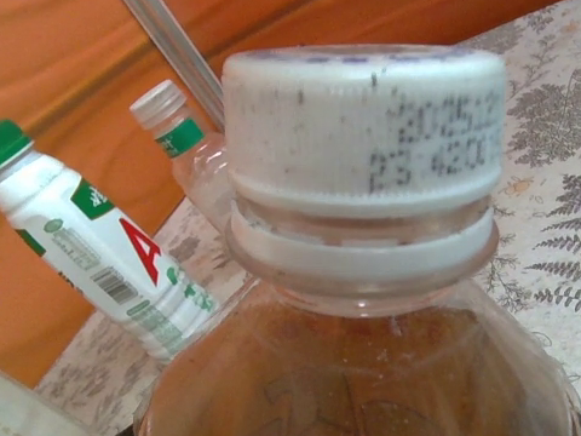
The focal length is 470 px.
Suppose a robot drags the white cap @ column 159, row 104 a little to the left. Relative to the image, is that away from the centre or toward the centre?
away from the centre
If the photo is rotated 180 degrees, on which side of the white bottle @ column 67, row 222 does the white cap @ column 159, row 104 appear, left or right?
left
